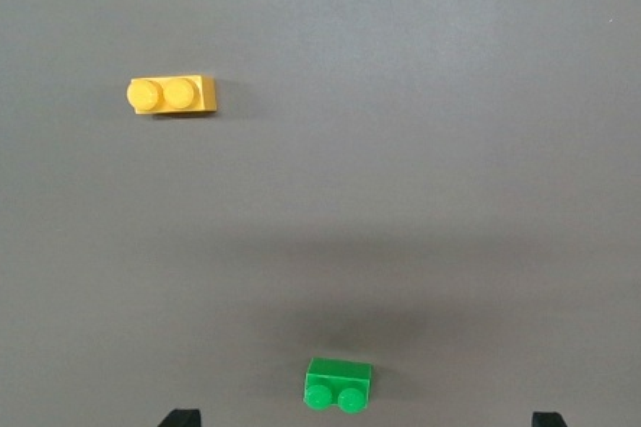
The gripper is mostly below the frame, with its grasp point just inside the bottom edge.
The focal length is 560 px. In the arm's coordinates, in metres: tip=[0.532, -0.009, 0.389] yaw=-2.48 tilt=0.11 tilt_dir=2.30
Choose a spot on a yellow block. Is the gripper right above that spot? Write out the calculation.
Yellow block: at (176, 93)
Going straight down, the gripper lands at: (390, 196)
Offset right in the image ~ -0.183 m
Offset up in the image ~ 0.103 m
Image right, in the arm's axes = (cos(yaw), sin(yaw)) = (cos(-2.48), sin(-2.48)) = (-0.789, -0.614)
Image up, in the arm's axes = (-sin(yaw), cos(yaw)) = (0.614, -0.789)
Move = offset right * image right + offset up * image up = -0.183 * (-0.789, -0.614) + 0.103 * (0.614, -0.789) = (0.208, 0.031) m
New position = tip + move = (0.532, -0.009) + (0.208, 0.031) = (0.740, 0.022) m
Length of the move = sqrt(0.208**2 + 0.031**2) = 0.210 m
Lined up (within 0.02 m)? 0.210 >= 0.02, so no
